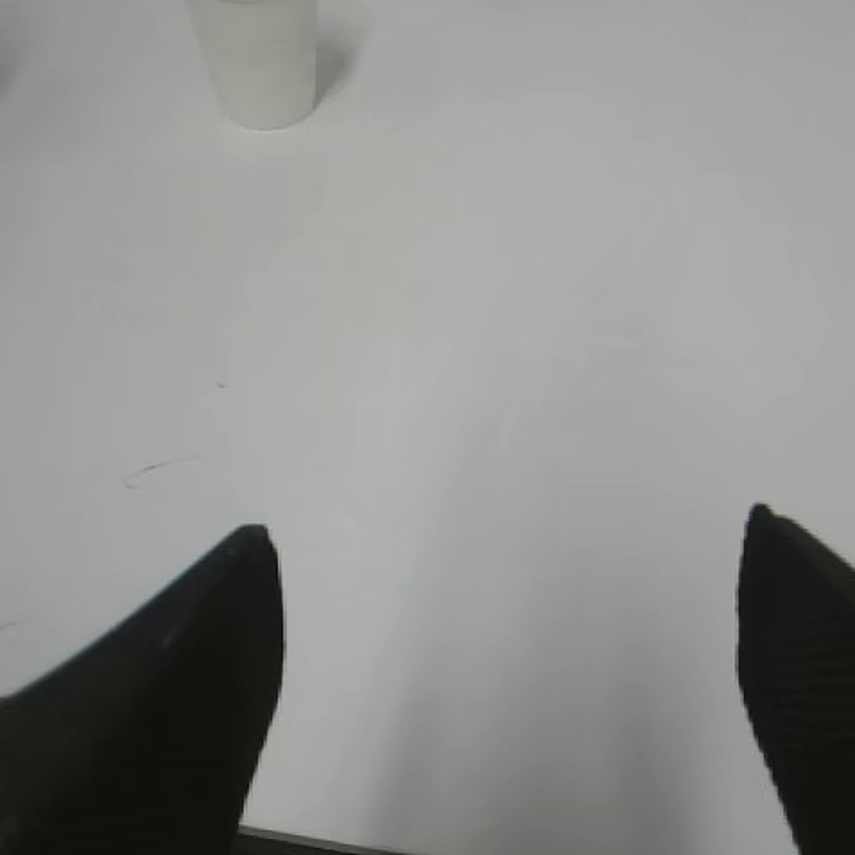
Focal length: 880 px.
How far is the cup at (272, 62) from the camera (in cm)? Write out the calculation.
Real size ~ 5.6 cm
Edges: (207, 62), (316, 62)
Size in pixels = 316 - 207 = 109 px
Depth = focal length * real size / size in pixels = 880 * 5.6 / 109 = 45.2 cm
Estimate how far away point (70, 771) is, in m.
0.066
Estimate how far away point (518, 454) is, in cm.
38.6
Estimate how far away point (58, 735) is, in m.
0.071
